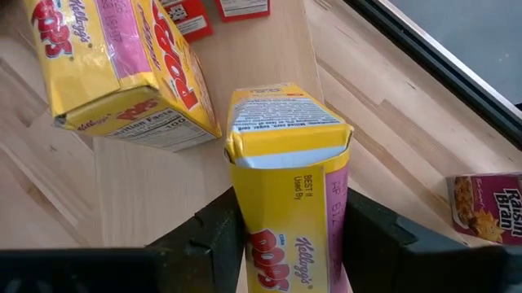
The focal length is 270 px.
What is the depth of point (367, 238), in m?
0.07
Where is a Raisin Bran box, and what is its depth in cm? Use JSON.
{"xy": [488, 203], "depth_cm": 28.9}
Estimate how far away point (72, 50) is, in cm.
9.7
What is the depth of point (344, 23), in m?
0.38
